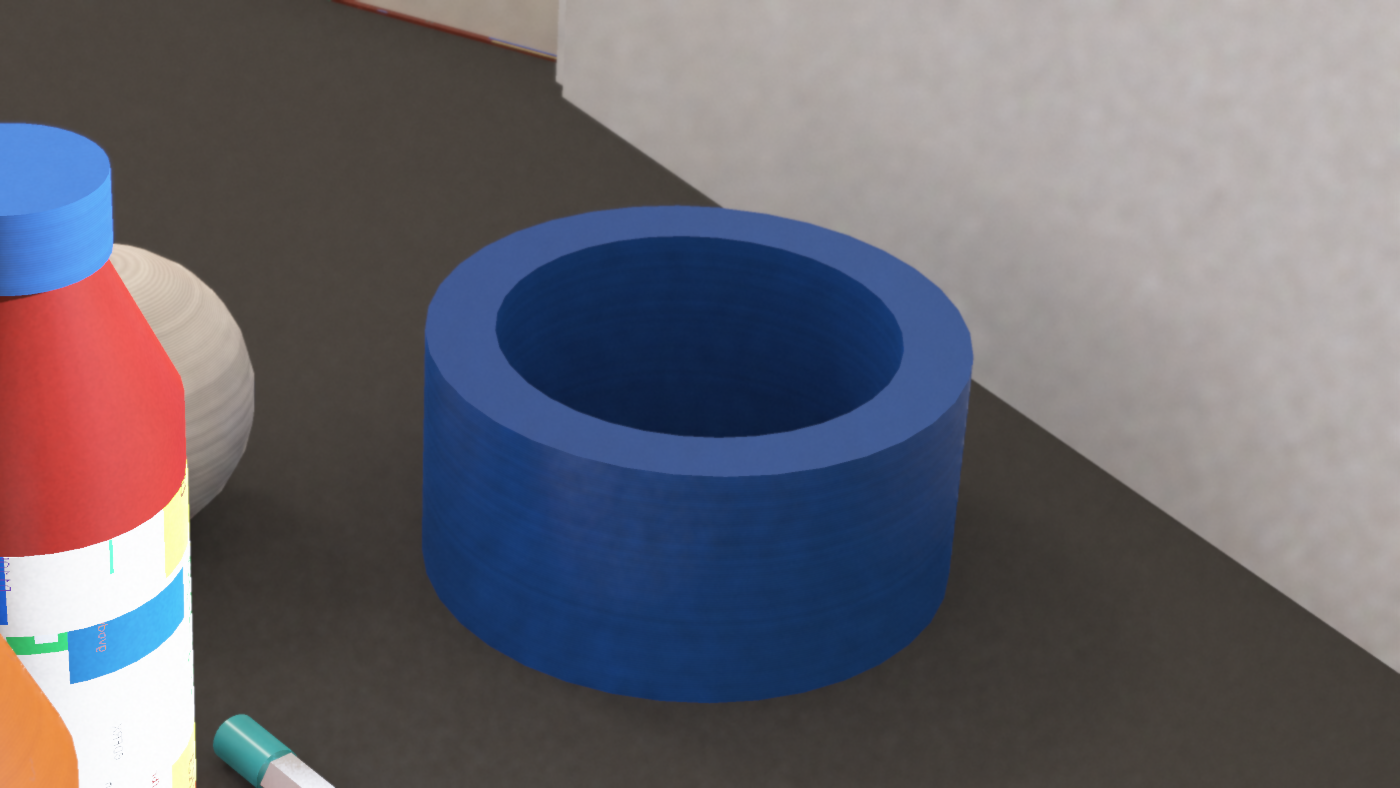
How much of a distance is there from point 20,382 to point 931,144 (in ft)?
0.861

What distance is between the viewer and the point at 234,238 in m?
0.732

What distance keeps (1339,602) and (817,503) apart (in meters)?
0.112

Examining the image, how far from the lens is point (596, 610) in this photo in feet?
1.911

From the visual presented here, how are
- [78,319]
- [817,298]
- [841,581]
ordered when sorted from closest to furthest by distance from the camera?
[78,319] → [841,581] → [817,298]

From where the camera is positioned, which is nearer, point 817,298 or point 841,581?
point 841,581

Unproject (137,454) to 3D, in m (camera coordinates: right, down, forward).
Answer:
(-0.083, 0.009, 0.485)

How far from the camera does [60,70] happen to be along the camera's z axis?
80.1cm

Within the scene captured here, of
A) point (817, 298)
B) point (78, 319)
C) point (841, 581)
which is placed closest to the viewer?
point (78, 319)

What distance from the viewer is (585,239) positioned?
638 millimetres

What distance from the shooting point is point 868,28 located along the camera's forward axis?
694mm

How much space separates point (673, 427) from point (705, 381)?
1.3 cm

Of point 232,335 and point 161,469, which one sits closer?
point 161,469

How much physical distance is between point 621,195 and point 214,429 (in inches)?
7.21

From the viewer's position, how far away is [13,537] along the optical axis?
0.481m

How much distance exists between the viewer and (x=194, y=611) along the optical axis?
0.605 metres

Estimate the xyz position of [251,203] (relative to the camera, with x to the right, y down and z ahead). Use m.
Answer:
(-0.102, -0.043, 0.747)

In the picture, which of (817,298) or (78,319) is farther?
(817,298)

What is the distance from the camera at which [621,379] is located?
655 millimetres

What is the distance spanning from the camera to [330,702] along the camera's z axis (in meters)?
0.583

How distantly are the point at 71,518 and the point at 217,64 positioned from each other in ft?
1.126

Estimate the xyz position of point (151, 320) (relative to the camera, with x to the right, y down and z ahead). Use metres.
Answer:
(-0.099, -0.013, 0.594)

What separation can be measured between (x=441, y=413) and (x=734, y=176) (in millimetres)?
175
